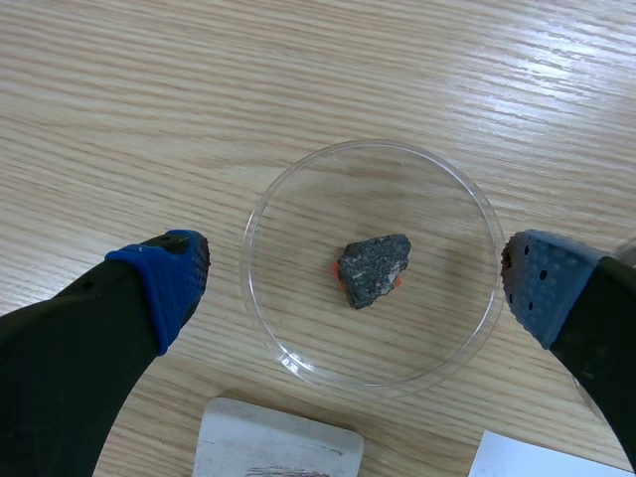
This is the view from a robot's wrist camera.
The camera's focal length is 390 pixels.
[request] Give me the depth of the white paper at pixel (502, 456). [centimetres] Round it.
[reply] 15 centimetres from the camera.
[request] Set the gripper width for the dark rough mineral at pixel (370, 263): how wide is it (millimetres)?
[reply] 25 millimetres or so.
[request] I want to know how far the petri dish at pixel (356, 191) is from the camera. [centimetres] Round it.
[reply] Depth: 14 centimetres.
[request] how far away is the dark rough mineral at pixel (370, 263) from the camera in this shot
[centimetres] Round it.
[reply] It's roughly 14 centimetres from the lens.
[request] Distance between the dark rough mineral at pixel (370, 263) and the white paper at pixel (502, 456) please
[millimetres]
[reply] Best guess: 94 millimetres.
